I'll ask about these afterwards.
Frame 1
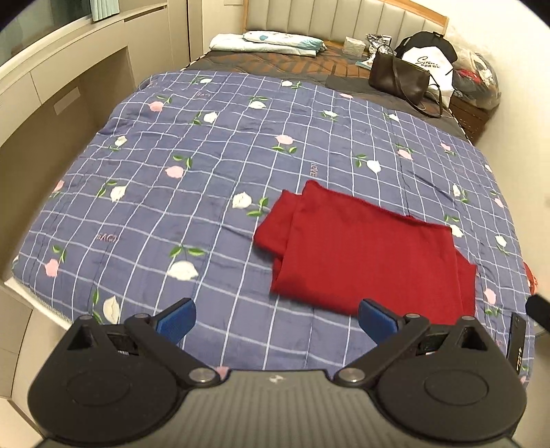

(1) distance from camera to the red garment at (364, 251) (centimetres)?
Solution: 50.0 centimetres
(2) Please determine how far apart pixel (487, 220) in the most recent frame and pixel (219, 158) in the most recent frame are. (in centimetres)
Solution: 85.3 centimetres
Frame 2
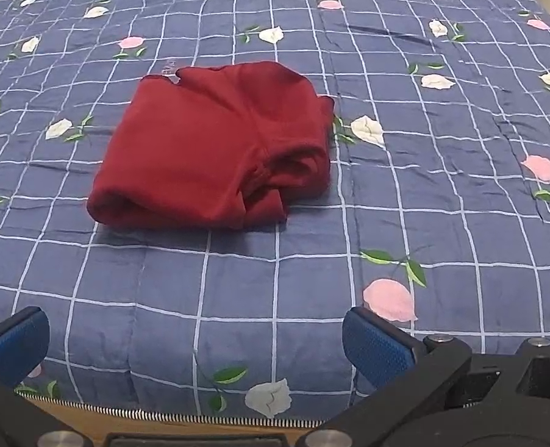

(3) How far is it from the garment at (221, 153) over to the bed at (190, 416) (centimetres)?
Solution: 27.5 centimetres
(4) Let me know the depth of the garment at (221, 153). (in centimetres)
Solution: 48.4 centimetres
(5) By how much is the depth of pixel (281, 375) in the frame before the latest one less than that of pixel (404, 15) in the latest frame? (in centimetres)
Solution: 70.8 centimetres
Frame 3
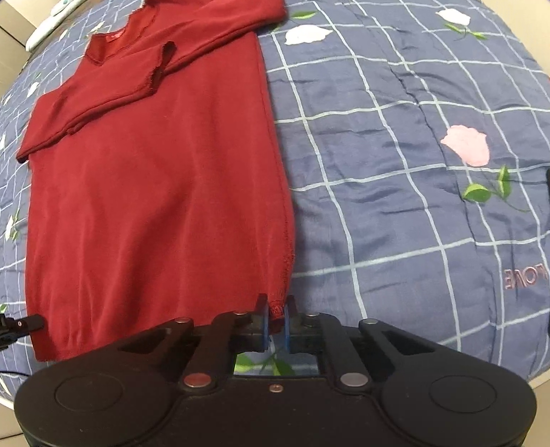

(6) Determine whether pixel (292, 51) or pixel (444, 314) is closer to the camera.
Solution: Pixel (444, 314)
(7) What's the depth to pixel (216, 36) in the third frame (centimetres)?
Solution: 26.1 centimetres
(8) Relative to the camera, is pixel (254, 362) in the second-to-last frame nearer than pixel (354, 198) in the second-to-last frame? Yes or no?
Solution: Yes
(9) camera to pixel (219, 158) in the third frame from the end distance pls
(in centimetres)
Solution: 63.4 centimetres
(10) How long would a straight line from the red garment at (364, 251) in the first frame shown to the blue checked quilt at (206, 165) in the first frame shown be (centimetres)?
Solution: 43.3 centimetres
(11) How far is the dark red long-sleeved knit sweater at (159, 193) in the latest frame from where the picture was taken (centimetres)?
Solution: 22.4 centimetres
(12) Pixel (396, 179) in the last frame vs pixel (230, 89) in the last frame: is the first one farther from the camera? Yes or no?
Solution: No
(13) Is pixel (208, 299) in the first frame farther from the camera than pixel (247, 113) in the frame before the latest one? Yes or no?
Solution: No
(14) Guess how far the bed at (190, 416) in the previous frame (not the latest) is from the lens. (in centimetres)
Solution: 41.6 centimetres
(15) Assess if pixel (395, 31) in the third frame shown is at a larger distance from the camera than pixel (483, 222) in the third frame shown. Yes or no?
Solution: Yes
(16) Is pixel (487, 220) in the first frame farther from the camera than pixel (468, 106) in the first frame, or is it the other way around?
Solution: Pixel (468, 106) in the first frame
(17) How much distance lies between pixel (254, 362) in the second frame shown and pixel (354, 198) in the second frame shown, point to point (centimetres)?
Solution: 21.3 centimetres
